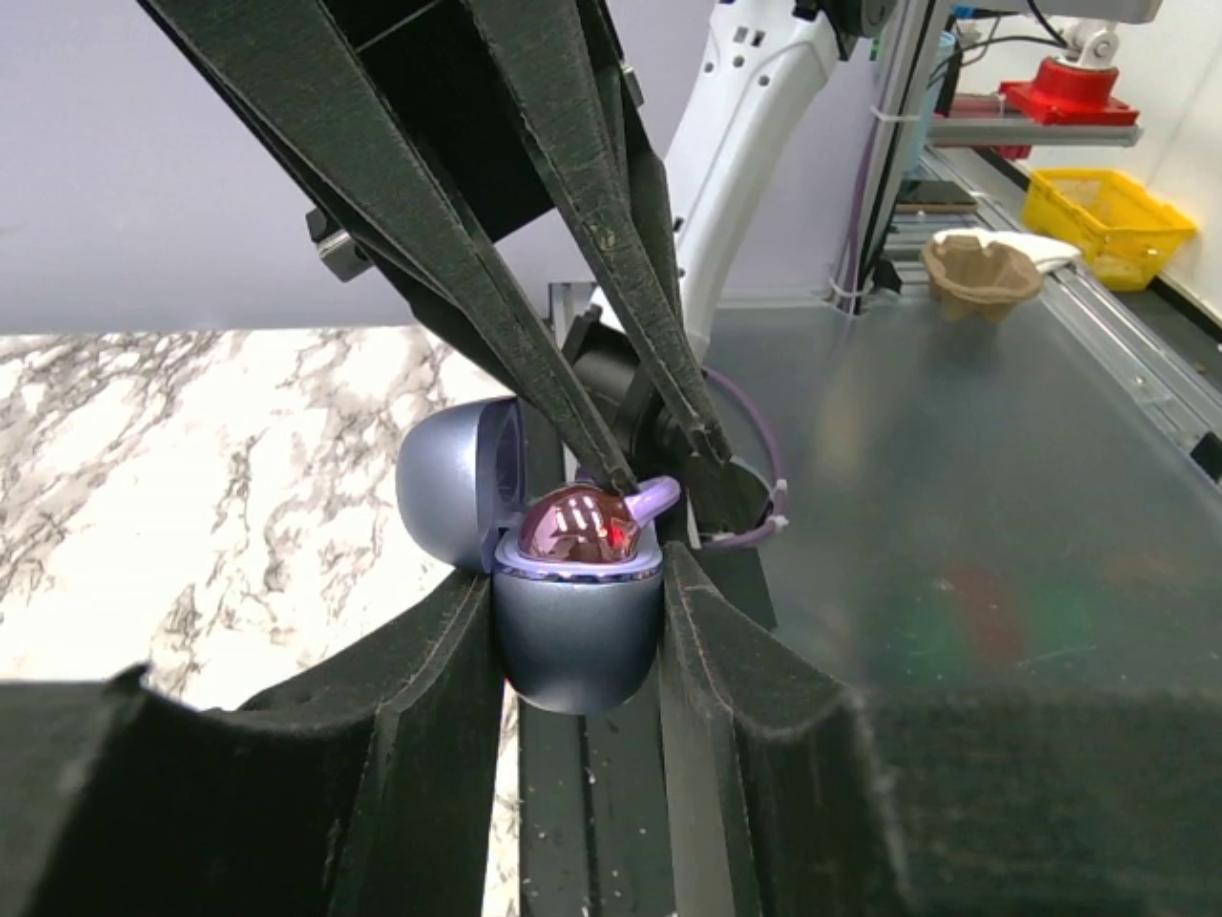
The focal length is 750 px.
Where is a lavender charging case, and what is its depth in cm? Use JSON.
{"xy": [579, 625], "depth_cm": 11.0}
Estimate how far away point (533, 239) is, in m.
0.709
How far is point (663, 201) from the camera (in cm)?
16.0
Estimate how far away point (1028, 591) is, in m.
0.493
